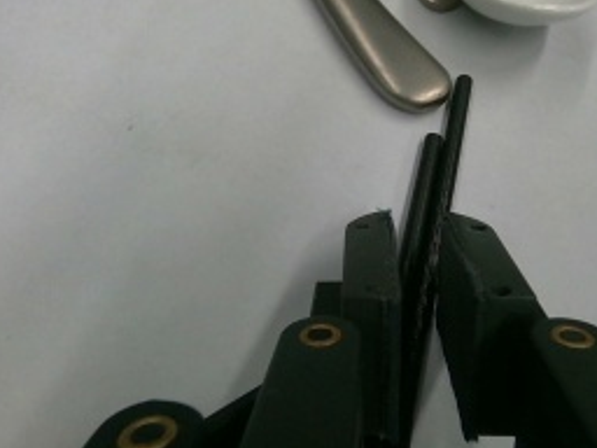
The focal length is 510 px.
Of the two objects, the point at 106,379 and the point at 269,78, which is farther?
the point at 269,78

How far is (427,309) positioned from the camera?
9.2 cm

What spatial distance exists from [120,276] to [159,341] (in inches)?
0.68

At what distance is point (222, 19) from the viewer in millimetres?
143

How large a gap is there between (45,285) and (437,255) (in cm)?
8.3

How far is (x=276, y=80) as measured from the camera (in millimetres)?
135

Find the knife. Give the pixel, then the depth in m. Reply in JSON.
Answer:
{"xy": [371, 33], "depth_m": 0.135}

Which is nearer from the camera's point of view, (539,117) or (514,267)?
(514,267)

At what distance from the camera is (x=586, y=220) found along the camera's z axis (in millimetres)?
119

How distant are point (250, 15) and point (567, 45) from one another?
0.092 metres

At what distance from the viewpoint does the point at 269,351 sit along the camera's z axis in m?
0.110

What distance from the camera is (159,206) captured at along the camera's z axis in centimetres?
12.2

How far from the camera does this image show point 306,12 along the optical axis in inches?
5.66

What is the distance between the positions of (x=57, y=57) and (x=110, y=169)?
3.6 cm

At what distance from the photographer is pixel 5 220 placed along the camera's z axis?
4.80 inches

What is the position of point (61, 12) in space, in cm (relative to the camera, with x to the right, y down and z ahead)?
(-6.2, -5.6, 14.4)

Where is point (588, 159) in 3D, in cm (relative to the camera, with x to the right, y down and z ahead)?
(7.7, -1.7, 12.5)

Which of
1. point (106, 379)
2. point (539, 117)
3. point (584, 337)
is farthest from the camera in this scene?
point (539, 117)
